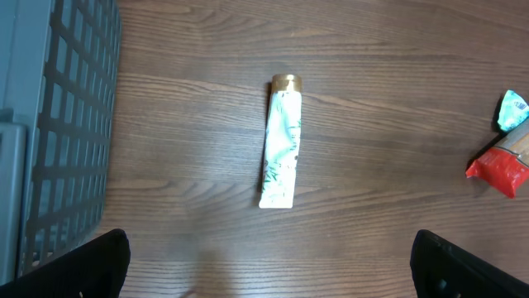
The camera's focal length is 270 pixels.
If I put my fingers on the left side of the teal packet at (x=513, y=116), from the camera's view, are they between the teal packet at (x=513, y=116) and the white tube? Yes.
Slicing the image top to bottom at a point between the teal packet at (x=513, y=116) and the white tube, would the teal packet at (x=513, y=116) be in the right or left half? Right.
